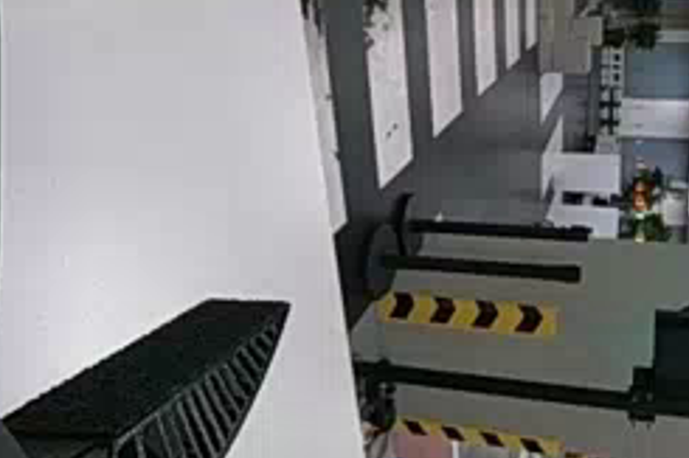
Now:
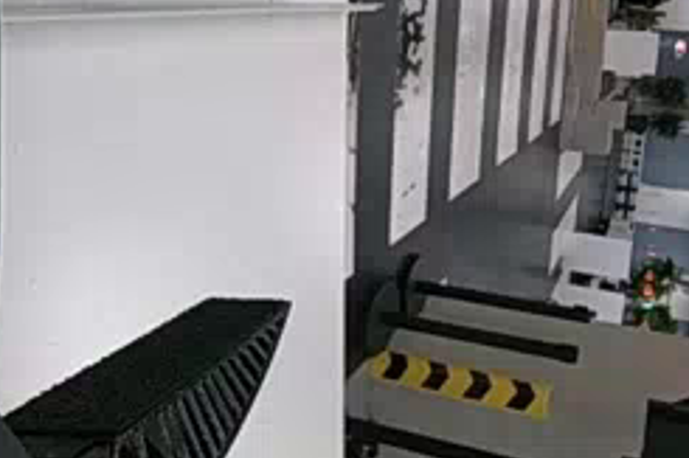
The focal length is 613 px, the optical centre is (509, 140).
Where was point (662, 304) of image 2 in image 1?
[654, 213]
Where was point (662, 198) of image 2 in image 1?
[645, 109]
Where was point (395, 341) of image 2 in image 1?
[397, 282]
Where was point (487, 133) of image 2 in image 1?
[465, 64]
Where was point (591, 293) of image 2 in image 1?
[585, 211]
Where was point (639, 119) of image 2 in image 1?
[616, 33]
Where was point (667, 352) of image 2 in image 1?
[665, 261]
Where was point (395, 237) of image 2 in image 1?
[384, 179]
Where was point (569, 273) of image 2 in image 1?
[561, 194]
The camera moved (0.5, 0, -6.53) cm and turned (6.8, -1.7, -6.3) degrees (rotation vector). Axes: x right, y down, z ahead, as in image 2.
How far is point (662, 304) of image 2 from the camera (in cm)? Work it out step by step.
In image 1: (654, 213)
Lens distortion: small
Without the rotation = (654, 213) rotated by (-6.8, 1.7, 6.3) degrees = (664, 306)
Disparity in x = 664 - 662 = 2 px, too small to triangulate
Depth ≈ 1062.0 cm
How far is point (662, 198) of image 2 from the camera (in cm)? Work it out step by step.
In image 1: (645, 109)
Lens distortion: small
Without the rotation = (645, 109) rotated by (-6.8, 1.7, 6.3) degrees = (663, 198)
Disparity in x = 663 - 662 = 1 px, too small to triangulate
Depth ≈ 1427.9 cm
